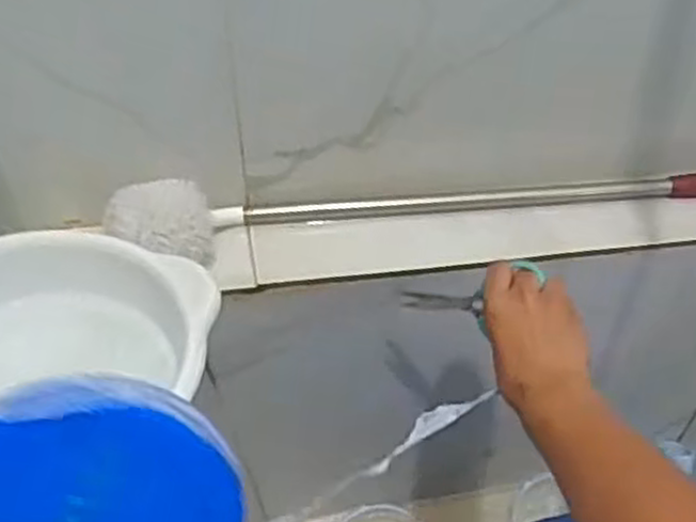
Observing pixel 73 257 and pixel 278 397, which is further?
pixel 278 397

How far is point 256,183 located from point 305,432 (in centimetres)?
24.8

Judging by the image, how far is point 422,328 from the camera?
0.765 meters

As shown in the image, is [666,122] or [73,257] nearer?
[73,257]

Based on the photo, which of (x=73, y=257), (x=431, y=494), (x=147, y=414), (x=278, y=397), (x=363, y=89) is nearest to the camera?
(x=147, y=414)

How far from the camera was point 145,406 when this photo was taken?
1.048 feet

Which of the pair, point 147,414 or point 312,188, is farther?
point 312,188

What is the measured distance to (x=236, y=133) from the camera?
2.175ft

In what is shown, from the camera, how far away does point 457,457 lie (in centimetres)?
100.2

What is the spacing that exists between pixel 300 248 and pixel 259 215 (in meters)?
0.049

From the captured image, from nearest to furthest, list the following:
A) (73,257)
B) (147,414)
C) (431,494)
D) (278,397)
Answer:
(147,414)
(73,257)
(278,397)
(431,494)

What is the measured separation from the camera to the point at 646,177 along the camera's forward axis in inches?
29.22

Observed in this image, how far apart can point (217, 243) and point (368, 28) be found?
0.217m

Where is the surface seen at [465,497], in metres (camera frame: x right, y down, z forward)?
(0.150, 0.299, 0.994)

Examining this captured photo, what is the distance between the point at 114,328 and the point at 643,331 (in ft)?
2.145

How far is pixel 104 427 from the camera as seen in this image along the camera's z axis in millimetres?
312

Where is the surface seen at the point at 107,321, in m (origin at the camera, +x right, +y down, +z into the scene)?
(-0.166, 0.043, 0.592)

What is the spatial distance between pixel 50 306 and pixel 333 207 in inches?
9.87

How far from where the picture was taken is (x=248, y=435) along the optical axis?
2.539 ft

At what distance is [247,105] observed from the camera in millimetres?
647

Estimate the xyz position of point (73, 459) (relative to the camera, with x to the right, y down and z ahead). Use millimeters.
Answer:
(-99, 73, 310)

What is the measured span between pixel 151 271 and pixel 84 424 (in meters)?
0.277

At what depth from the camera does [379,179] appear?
2.341 ft
